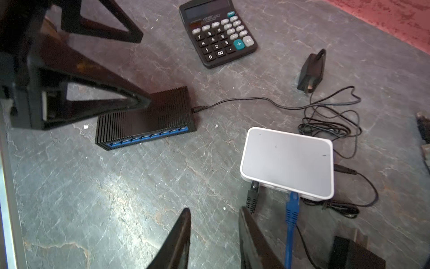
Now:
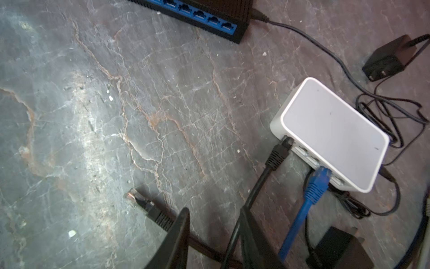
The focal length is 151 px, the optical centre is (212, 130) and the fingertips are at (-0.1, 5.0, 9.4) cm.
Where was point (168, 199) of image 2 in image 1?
out of view
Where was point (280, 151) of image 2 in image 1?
[251, 195]
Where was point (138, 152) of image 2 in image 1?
[154, 246]
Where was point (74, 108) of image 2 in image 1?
[108, 235]
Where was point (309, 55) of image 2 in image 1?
[249, 106]
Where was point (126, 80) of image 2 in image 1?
[133, 198]
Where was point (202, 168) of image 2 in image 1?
[202, 236]
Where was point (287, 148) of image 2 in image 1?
[255, 189]
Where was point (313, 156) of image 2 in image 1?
[277, 186]
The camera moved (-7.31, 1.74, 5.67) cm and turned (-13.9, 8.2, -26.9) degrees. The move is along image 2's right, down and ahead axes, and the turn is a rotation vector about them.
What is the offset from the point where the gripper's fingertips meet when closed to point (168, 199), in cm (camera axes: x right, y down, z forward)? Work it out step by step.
Same point in image 1: out of view, so can't triangulate
Depth ≈ 13.3 cm
Right of the camera ≈ -3.9 cm
Down from the camera ≈ 5.7 cm
From the fingertips = (right, down, depth) − fingertips = (-3.9, 5.7, 13.3) − (-0.1, 5.0, 9.4) = (-3.8, 0.7, 3.9) cm
Between the fingers? no
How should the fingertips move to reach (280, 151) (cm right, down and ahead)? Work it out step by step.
Same point in image 1: (251, 195)
Lens distortion: small
Corrected for the turn = (251, 195) rotated by (13.9, -8.2, 26.9) degrees = (205, 160)
Parallax in x = 205 − 280 = -75 px
Pixels from centre = 205 − 212 = -7 px
Depth = (focal length × move right − pixels from centre × move ahead) / parallax = (151 × (-7.31) − (-7) × 5.67) / (-75) = (-1103.81 − (-39.69)) / (-75) = -1064.12 / (-75) = 14.2 cm
Right of the camera ≈ 6.3 cm
Down from the camera ≈ 1.8 cm
From the fingertips = (right, down, depth) − fingertips = (6.3, 1.8, 14.2) − (-0.1, 5.0, 9.4) = (6.4, -3.2, 4.8) cm
Between the fingers? no
